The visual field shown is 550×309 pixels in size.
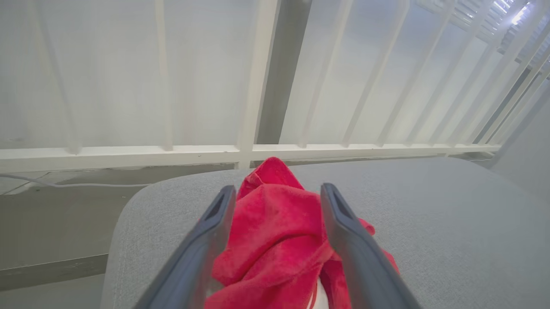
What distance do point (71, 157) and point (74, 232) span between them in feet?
0.608

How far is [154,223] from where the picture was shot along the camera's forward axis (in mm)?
252

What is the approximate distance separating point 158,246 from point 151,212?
0.057 meters

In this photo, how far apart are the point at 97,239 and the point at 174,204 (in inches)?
15.30

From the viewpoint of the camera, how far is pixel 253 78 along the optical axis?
1.746ft

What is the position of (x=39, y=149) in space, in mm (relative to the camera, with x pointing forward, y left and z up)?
(447, 527, 10)

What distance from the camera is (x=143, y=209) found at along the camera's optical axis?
0.273m

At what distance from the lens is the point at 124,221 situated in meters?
0.262

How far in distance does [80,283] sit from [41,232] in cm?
15.8

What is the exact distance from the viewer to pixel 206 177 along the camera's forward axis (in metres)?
0.332

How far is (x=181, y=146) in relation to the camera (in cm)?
58.3

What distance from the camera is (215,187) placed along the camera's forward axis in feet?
1.024

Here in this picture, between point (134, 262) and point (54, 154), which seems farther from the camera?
point (54, 154)

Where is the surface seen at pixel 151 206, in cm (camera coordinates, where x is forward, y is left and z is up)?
(27.6, 16.3, -6.9)

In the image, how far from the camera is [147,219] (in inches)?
10.19

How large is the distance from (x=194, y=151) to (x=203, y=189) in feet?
1.009

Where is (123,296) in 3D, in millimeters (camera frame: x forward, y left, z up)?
(190, 140, -133)

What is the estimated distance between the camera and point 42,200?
1.788 ft

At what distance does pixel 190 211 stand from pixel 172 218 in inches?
0.85
